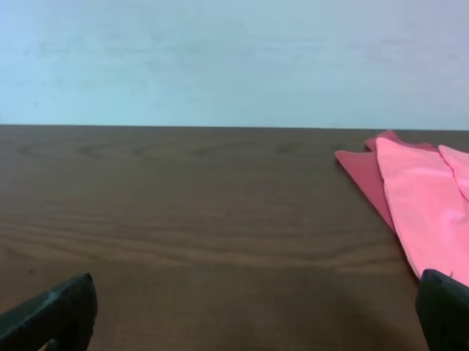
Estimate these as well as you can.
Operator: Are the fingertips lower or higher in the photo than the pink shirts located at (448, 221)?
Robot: lower
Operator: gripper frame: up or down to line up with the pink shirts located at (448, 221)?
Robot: down
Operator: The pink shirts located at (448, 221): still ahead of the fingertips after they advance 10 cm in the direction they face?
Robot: yes
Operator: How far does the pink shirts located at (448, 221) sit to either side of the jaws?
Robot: right: 21.2 cm
